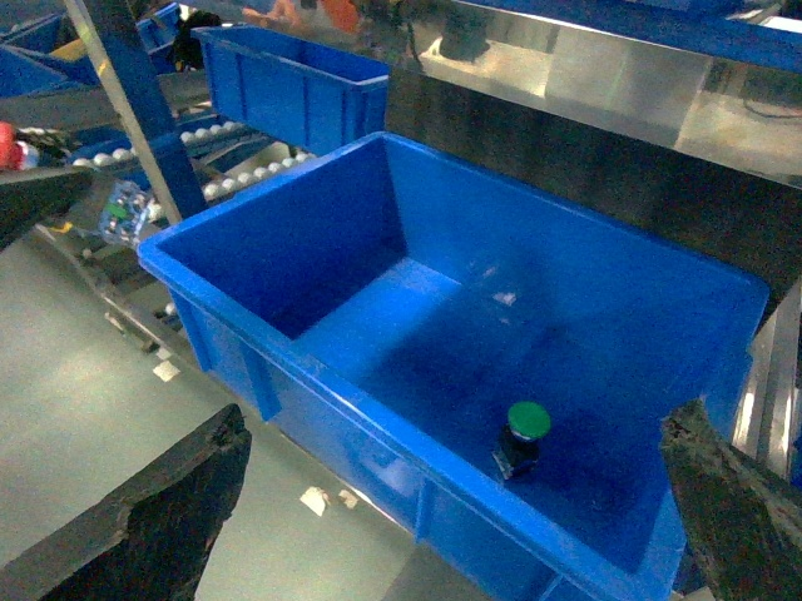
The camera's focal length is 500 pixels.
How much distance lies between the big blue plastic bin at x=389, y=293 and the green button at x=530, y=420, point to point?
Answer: ~0.283 m
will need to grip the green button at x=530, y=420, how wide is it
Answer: ~0.035 m
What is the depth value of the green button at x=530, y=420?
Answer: ~0.439 m
